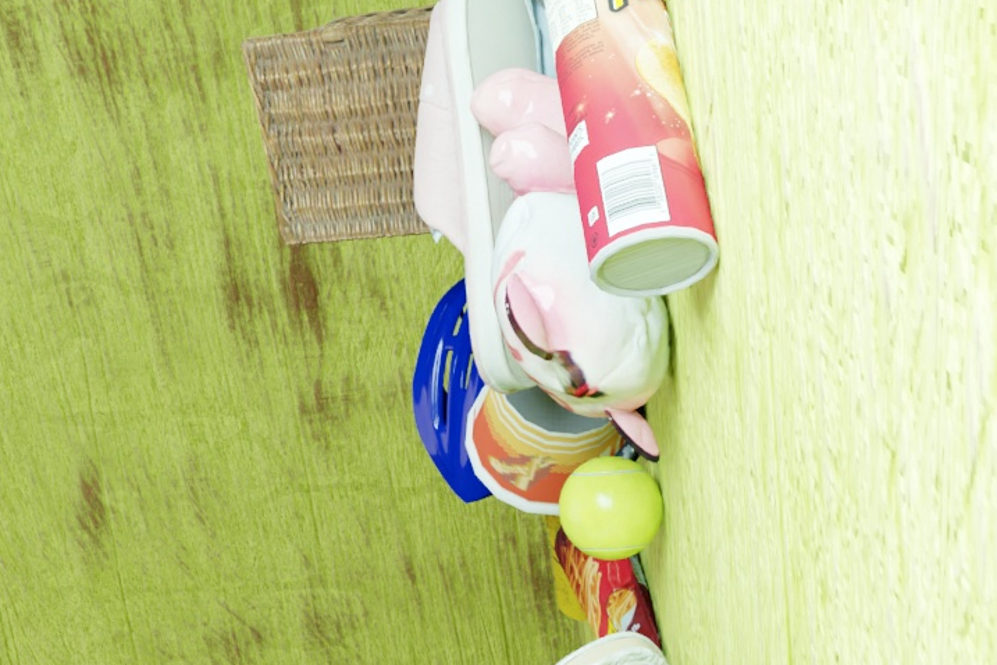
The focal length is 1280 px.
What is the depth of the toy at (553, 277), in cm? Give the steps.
Endpoints: (476, 91), (657, 461)
True size ≈ 21.8 cm
Size in the image = √((657 − 476)² + (461 − 91)²) = 412 px
Depth = focal length × true size / size in the image = 1280 × 21.8 / 412 = 67.7 cm
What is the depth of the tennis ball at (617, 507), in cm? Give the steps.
Endpoints: (558, 507), (664, 507)
True size ≈ 6.7 cm
Size in the image = 664 − 558 = 106 px
Depth = focal length × true size / size in the image = 1280 × 6.7 / 106 = 80.9 cm
